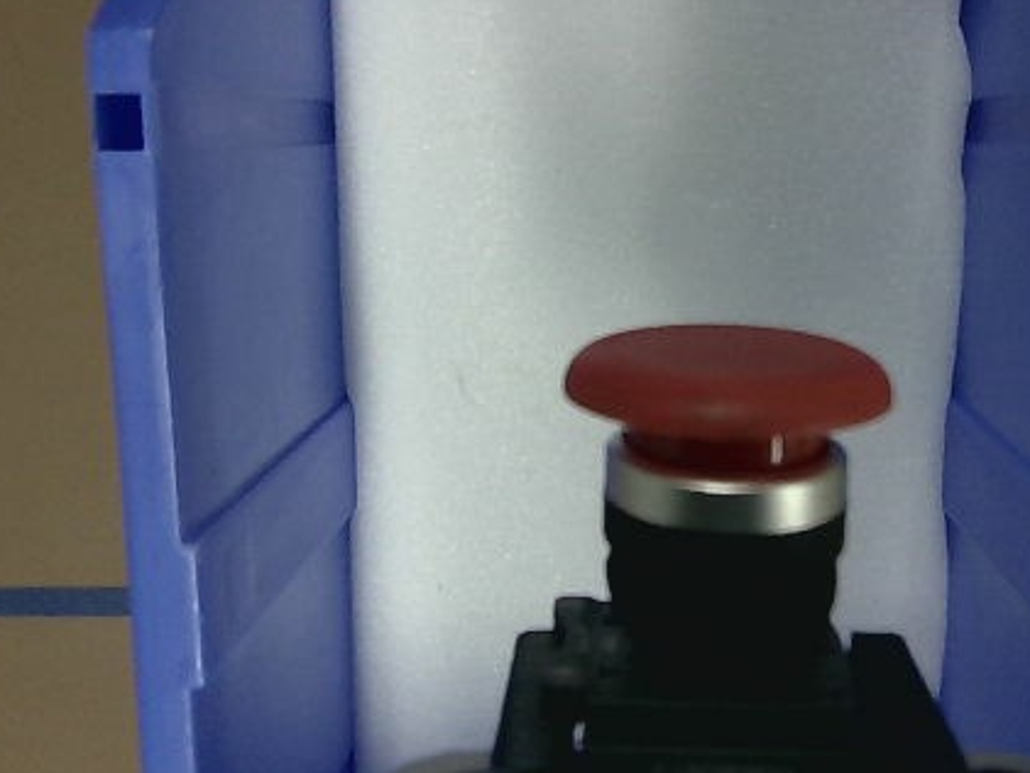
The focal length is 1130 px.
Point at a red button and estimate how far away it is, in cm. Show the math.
Pixel: (710, 395)
Edges: (573, 399), (891, 399)
Apparent span = 891 - 573 = 318 px
True span ≈ 4.3 cm
Distance = focal length × true span / apparent span = 1130 × 4.3 / 318 = 15.3 cm
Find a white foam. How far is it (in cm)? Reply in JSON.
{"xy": [627, 113], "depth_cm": 30.9}
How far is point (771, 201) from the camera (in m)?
0.312
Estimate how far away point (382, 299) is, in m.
0.317
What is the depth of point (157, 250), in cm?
20.9
